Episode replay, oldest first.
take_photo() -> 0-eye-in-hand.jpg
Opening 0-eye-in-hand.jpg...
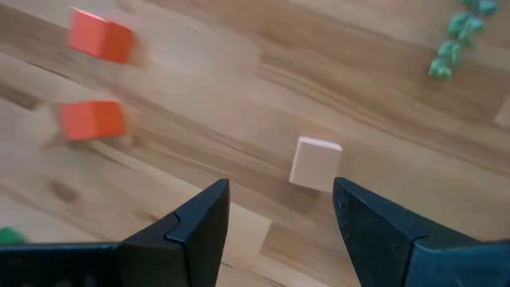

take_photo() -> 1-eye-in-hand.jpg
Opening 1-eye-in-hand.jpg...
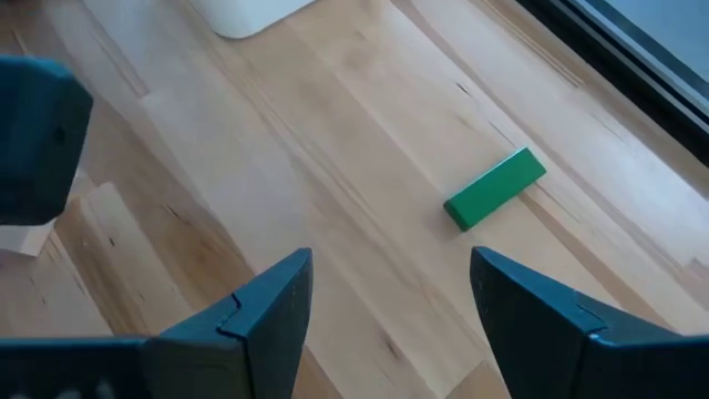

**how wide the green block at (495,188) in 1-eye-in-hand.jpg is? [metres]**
Just about 0.024m.

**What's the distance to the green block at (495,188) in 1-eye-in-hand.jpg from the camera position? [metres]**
About 0.250m from the camera.

